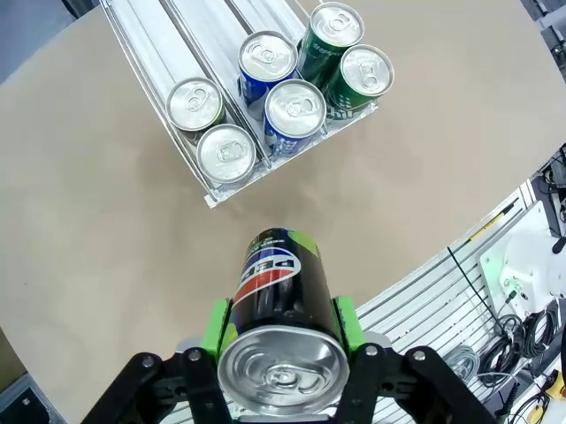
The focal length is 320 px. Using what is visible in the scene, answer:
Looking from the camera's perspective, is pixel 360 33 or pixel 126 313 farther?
pixel 126 313

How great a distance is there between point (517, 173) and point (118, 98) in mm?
627

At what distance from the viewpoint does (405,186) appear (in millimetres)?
416

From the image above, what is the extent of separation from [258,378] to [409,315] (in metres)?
0.545

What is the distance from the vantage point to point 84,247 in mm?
370

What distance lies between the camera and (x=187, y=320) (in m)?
0.395

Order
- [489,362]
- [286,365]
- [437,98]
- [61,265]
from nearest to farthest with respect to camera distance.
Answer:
[286,365]
[61,265]
[437,98]
[489,362]

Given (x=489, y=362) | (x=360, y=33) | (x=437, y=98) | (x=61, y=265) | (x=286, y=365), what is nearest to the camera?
(x=286, y=365)

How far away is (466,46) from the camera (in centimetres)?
41.1

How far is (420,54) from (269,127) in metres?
0.307

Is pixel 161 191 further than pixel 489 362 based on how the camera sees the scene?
No

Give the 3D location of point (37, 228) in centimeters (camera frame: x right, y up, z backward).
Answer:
(-36.2, -0.4, -35.8)

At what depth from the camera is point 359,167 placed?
1.333 feet

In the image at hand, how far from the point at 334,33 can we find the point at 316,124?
0.092 m

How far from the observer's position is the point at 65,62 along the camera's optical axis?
0.345 meters

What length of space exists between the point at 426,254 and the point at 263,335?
1.249ft

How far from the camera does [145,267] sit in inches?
15.10

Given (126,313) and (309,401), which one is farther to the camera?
(126,313)

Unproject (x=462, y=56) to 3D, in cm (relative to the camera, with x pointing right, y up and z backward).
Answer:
(28.2, 27.5, -41.1)

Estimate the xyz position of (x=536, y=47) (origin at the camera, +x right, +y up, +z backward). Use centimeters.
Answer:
(50.7, 36.6, -43.2)

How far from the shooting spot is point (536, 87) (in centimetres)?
43.6

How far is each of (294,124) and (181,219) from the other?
0.207 metres

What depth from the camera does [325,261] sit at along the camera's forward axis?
16.18 inches
